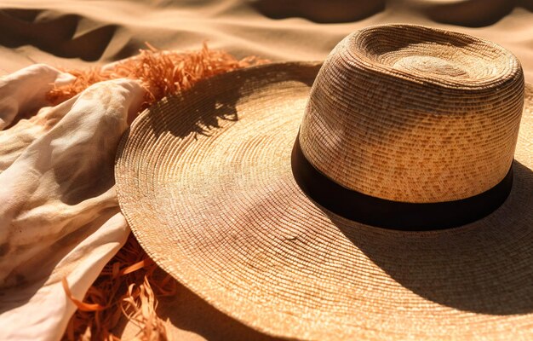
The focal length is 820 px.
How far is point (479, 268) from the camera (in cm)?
64.8
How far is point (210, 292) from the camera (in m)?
0.641
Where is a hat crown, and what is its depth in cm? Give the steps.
Pixel: (415, 113)
Opposite edges: (302, 122), (522, 108)
Size in the image = sqrt((522 - 302)**2 + (122 - 108)**2) = 220 px
Physical size ~ 17.5 cm
Distance from the camera = focal length * physical size / size in the image = 820 * 17.5 / 220 = 65.2 cm
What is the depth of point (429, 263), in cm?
65.2
